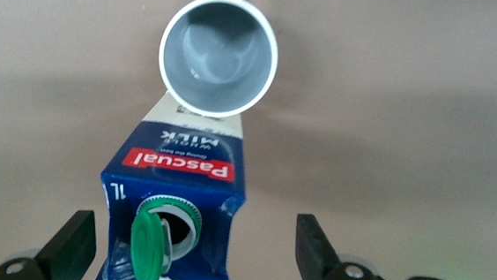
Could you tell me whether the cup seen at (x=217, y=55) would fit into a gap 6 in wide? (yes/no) yes
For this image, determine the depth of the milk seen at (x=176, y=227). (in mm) About 154 mm from the camera.
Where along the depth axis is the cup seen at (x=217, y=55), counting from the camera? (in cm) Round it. 33 cm or so.
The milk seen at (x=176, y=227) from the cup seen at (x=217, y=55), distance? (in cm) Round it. They're about 20 cm apart.
